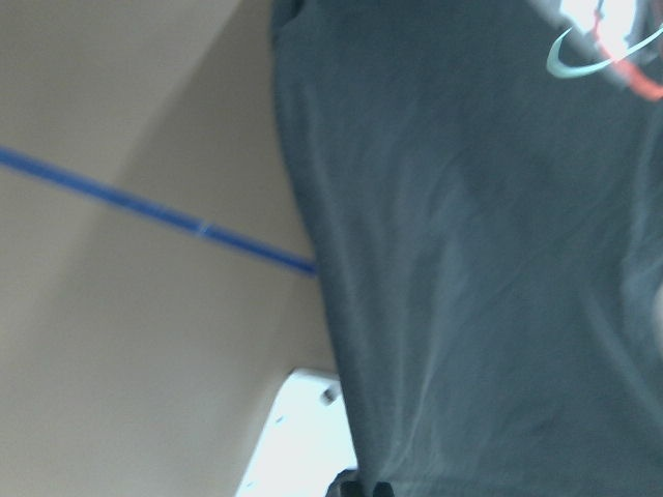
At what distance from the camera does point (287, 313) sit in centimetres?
37.5

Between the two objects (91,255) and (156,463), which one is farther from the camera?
(156,463)

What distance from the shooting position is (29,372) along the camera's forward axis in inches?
12.40

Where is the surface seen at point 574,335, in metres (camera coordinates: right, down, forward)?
(0.212, 0.074, 0.422)

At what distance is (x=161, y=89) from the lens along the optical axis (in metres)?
0.307

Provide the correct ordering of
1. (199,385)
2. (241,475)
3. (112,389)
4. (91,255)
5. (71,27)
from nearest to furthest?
(71,27), (91,255), (112,389), (199,385), (241,475)

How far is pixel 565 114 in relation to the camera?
41.3 centimetres

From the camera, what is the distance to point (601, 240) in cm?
43.2

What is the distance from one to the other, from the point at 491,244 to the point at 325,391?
0.181 m

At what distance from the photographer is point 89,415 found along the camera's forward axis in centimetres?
33.3

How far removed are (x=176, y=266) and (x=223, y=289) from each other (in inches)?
1.46

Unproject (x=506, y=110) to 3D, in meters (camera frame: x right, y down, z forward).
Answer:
(0.142, -0.115, 0.393)

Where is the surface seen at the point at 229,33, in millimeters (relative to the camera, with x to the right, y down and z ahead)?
(-66, -142, 313)

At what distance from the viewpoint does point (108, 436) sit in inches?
13.40

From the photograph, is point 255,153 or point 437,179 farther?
point 437,179

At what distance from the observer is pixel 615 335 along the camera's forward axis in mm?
431

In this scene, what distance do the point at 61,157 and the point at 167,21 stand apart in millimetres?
107

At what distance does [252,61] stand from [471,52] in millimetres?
174

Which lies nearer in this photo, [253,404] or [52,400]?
[52,400]

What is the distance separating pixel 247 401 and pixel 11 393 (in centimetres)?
15.8

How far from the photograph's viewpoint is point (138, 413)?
0.346 m

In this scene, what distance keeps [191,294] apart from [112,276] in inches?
2.10

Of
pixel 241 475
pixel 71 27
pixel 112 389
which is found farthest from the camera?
pixel 241 475
